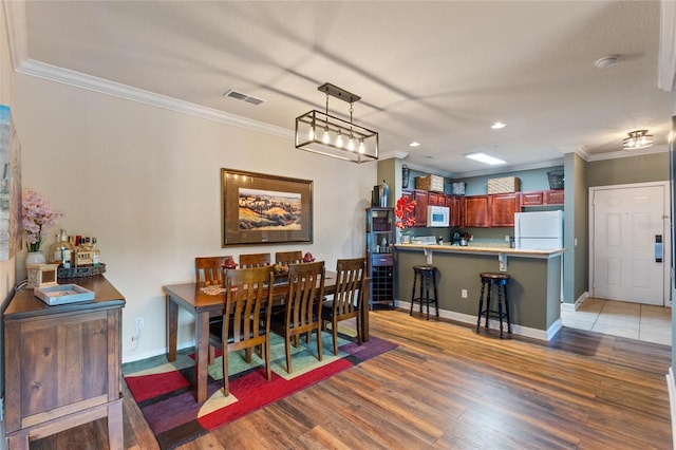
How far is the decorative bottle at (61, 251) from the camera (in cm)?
252.9
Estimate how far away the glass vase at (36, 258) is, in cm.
227.1
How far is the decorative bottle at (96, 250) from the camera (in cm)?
266.5
